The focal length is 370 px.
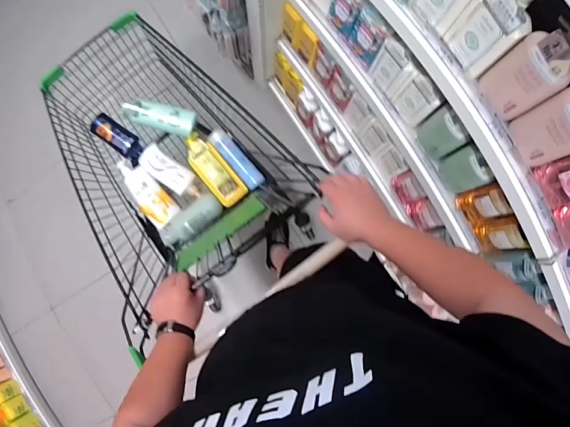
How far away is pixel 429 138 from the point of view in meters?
0.771

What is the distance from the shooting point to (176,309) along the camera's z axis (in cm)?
62.8

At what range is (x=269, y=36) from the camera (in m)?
1.172

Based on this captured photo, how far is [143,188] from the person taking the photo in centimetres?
106.7

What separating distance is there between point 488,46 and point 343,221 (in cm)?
37.0

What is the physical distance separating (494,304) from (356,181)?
336 mm

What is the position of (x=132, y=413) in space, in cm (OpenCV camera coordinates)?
(-19.9, 27.3, 41.0)

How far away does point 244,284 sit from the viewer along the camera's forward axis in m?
1.474

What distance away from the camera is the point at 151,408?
41.9cm

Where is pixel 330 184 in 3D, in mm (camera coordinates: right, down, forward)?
(82, -52, 656)

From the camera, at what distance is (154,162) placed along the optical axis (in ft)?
3.570

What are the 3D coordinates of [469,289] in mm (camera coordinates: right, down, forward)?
(247, 104, 443)

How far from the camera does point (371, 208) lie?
1.989 feet

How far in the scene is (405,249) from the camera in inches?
21.65
